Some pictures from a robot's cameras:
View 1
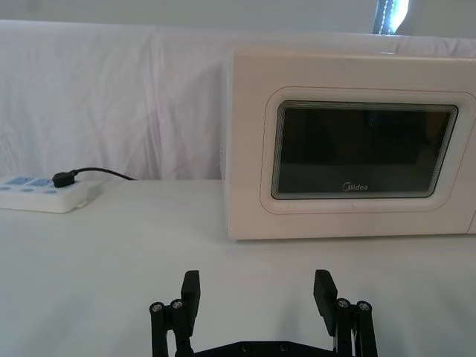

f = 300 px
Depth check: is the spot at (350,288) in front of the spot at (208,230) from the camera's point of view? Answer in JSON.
{"answer": true}

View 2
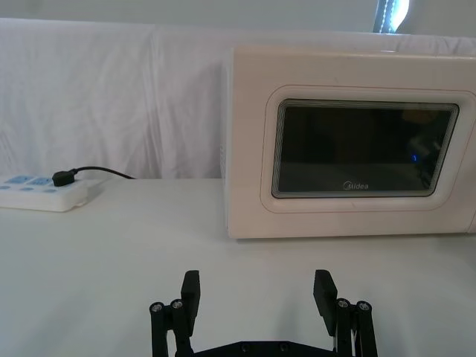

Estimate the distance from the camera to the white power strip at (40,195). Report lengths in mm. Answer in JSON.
{"answer_mm": 467}

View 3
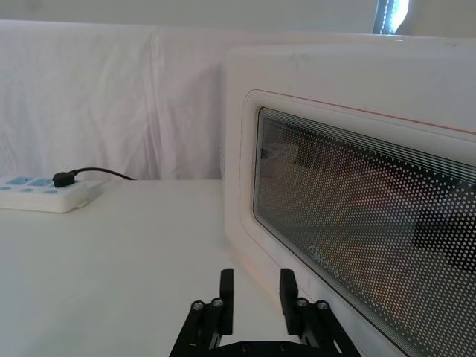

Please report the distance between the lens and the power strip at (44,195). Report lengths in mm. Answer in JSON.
{"answer_mm": 467}

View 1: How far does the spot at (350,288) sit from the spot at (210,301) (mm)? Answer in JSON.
{"answer_mm": 158}

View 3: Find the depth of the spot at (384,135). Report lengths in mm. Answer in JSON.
{"answer_mm": 172}

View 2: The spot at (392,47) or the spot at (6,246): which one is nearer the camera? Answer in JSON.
{"answer": "spot at (6,246)"}

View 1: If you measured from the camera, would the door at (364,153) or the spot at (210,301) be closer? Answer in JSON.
{"answer": "spot at (210,301)"}

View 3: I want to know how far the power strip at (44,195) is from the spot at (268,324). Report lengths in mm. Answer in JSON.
{"answer_mm": 402}

